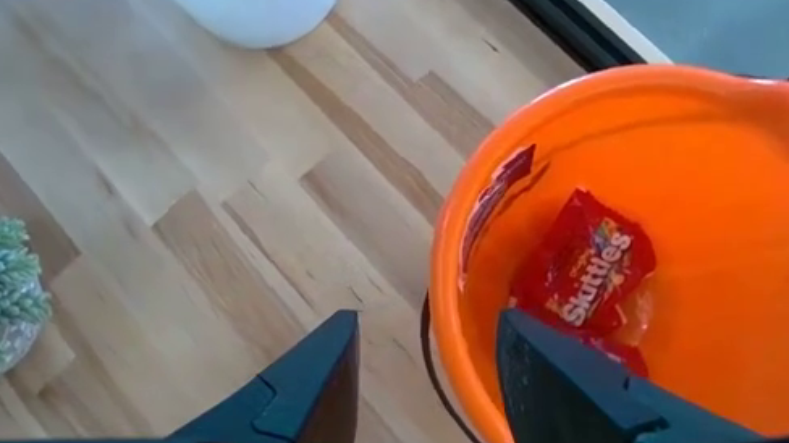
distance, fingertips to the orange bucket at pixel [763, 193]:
18.5 centimeters
